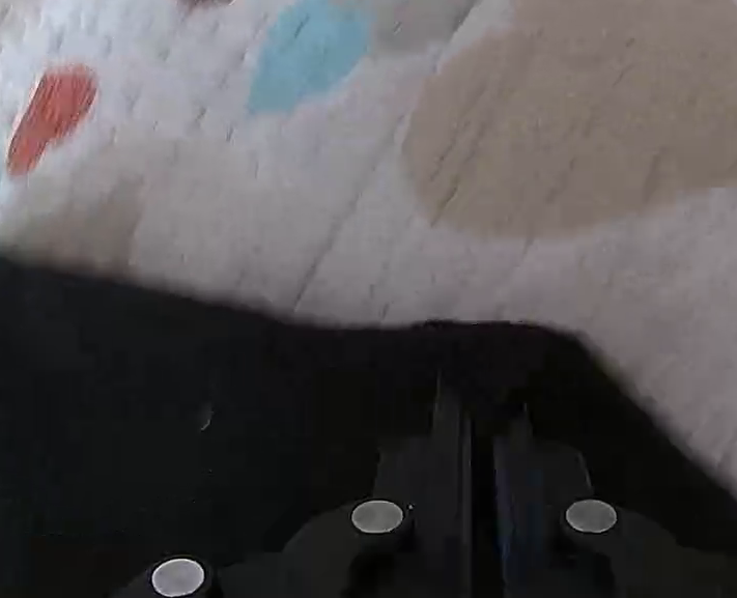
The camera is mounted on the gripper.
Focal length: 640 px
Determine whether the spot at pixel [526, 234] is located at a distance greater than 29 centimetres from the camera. No
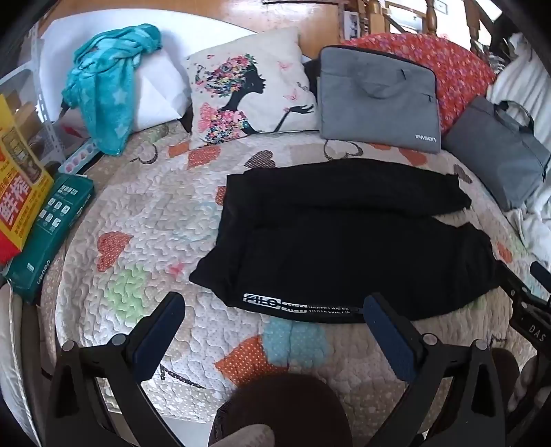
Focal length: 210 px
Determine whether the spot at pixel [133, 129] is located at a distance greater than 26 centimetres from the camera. Yes
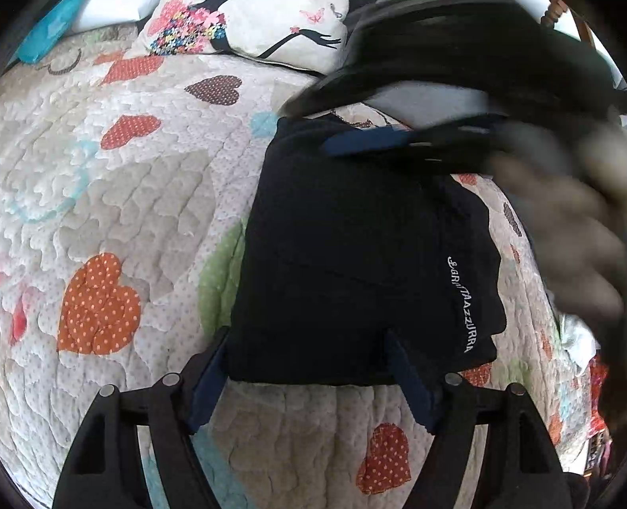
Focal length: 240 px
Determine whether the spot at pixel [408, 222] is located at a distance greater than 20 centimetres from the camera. No
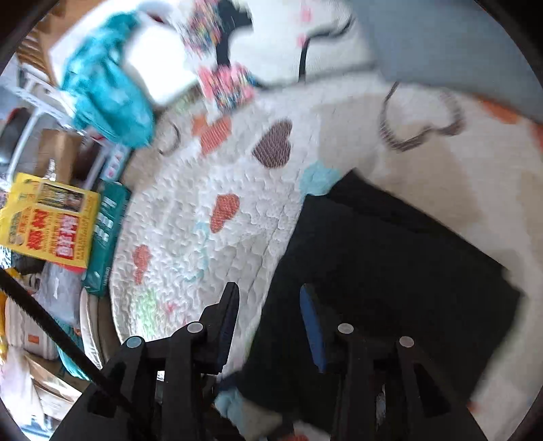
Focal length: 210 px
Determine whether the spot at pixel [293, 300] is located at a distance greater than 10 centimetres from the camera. Yes
